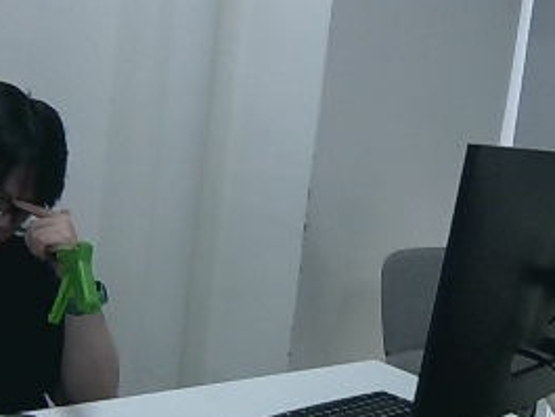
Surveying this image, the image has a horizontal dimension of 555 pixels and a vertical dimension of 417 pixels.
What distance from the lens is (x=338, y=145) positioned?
2.29 meters

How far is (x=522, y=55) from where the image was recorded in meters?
2.71

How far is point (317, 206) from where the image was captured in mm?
2274

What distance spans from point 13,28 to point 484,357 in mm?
1581

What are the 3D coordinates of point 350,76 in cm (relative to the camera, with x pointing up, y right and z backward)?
(30.8, 17.2, -227.5)

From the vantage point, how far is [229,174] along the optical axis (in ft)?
7.88

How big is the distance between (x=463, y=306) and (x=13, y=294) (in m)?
0.72

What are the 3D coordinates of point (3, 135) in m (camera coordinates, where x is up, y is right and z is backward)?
(0.099, -0.368, -1.383)

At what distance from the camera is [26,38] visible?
229.4 centimetres

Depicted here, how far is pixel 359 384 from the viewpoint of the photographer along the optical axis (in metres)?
1.56

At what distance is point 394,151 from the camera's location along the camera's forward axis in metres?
2.41

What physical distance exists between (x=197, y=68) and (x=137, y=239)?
455 mm

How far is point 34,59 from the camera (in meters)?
2.31

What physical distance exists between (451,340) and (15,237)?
72.9cm

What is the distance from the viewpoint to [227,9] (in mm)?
2392

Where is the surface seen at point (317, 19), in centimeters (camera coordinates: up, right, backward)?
(42.8, 9.2, -222.4)
